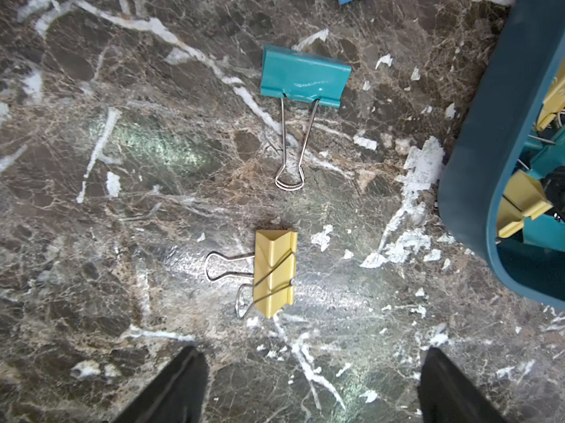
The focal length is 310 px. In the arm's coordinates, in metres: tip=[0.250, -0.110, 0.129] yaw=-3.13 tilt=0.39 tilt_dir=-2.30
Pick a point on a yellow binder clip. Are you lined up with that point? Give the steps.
Yellow binder clip: at (273, 255)
Spot straight below the gripper: (268, 248)
Error right in the image ~ 0.003 m
Error up in the image ~ -0.005 m
Image right, in the arm's axes = (cos(yaw), sin(yaw)) = (cos(-3.13), sin(-3.13)) = (-1.000, -0.012)
Image up, in the arm's axes = (-sin(yaw), cos(yaw)) = (0.012, -1.000)
Move = error right * image right + error up * image up = 0.003 * (-1.000, -0.012) + (-0.005) * (0.012, -1.000) = (-0.003, 0.005) m
Goal = tip + move = (0.250, -0.110) + (-0.003, 0.005) = (0.247, -0.105) m
Length of the move = sqrt((-0.003)**2 + 0.005**2) = 0.006 m
Lined up (within 0.02 m)? 0.006 < 0.02, so yes
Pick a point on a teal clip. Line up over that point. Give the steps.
Teal clip: at (301, 76)
Spot straight below the gripper: (268, 248)
Error right in the image ~ 0.021 m
Error up in the image ~ 0.096 m
Image right, in the arm's axes = (cos(yaw), sin(yaw)) = (cos(-3.13), sin(-3.13)) = (-1.000, -0.012)
Image up, in the arm's axes = (-sin(yaw), cos(yaw)) = (0.012, -1.000)
Move = error right * image right + error up * image up = 0.021 * (-1.000, -0.012) + 0.096 * (0.012, -1.000) = (-0.020, -0.096) m
Goal = tip + move = (0.250, -0.110) + (-0.020, -0.096) = (0.230, -0.206) m
Length of the move = sqrt((-0.020)**2 + (-0.096)**2) = 0.098 m
Lined up before moving (within 0.02 m)? 0.098 >= 0.02, so no
